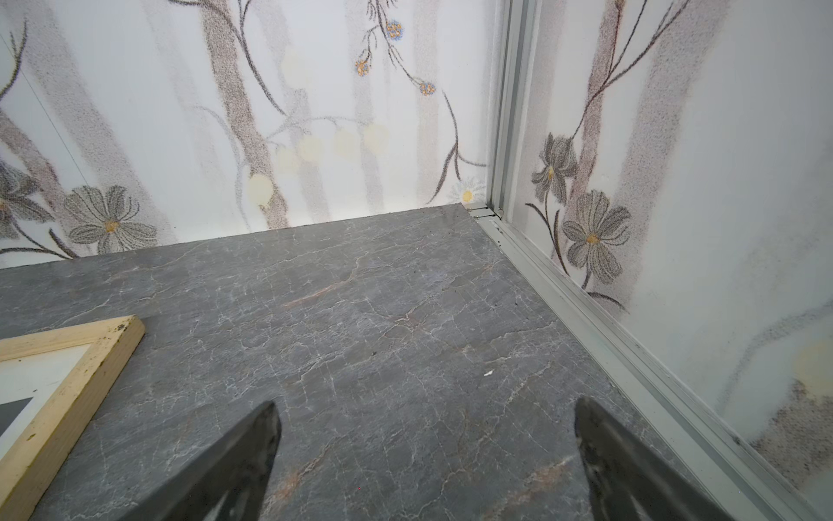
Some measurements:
gripper to the wooden strip at pixel <93, 380>: go left or go right?
[A] right
[B] left
-> B
How far forward along the approach axis does the wooden strip at pixel <93, 380> sit relative to the gripper's fingertips?
[A] 354 mm
[B] 190 mm
[C] 659 mm
[D] 102 mm
-> D
